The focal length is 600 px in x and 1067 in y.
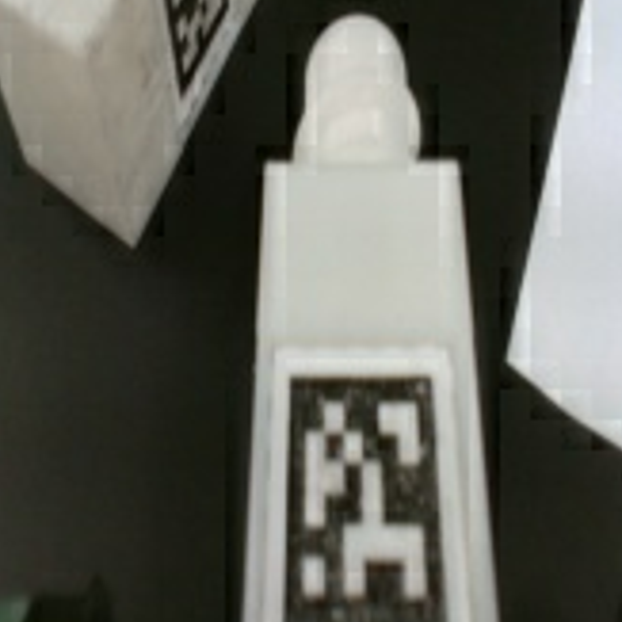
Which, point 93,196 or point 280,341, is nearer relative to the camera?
point 280,341

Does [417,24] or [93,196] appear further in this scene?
[417,24]

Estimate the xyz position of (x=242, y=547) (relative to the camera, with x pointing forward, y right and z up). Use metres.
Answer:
(0.107, -0.012, -0.024)

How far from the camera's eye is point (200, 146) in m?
0.138

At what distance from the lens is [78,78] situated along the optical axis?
11.0 centimetres

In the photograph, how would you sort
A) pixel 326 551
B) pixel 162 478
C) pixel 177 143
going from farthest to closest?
1. pixel 177 143
2. pixel 162 478
3. pixel 326 551

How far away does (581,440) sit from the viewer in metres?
0.111

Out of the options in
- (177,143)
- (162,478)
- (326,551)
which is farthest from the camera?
(177,143)

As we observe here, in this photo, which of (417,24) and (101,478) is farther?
(417,24)

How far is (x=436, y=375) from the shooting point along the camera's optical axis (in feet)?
0.267

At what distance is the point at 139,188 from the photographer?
12.6 centimetres

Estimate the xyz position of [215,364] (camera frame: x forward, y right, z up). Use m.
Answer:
(0.120, -0.019, -0.006)

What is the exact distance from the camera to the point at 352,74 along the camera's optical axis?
0.108 m

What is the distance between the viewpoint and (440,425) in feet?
0.259

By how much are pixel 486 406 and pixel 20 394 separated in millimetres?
90

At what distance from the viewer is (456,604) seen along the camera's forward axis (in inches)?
2.80

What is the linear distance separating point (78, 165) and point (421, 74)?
0.078 meters

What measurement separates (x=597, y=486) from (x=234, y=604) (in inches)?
2.59

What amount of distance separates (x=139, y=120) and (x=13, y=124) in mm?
41

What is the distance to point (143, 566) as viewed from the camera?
0.107m

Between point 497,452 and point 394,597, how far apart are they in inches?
1.83

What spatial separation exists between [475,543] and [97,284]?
86 mm

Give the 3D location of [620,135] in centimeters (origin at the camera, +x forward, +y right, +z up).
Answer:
(13.5, 6.9, 2.2)
